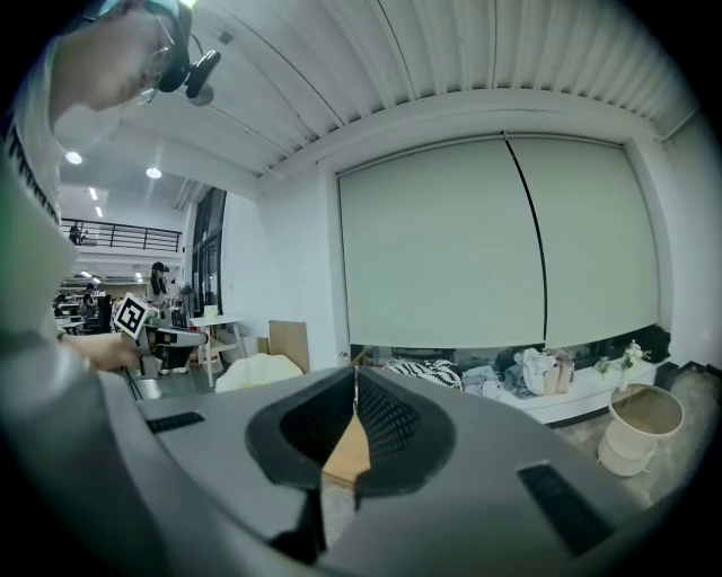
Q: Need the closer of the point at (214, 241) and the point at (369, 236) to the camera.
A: The point at (369, 236).
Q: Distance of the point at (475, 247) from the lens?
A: About 1.21 meters.
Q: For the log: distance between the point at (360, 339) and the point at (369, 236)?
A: About 1.04 meters.
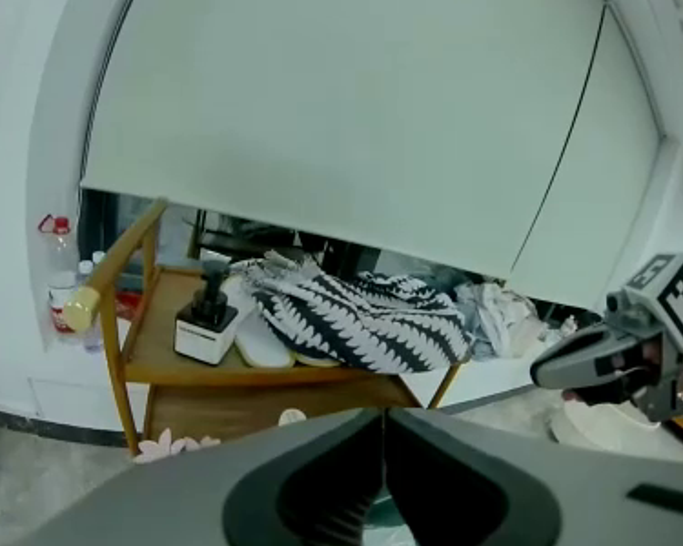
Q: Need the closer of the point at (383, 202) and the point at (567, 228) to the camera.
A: The point at (383, 202).
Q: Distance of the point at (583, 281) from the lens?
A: About 1.77 meters.
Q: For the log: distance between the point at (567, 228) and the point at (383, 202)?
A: About 1.35 meters.
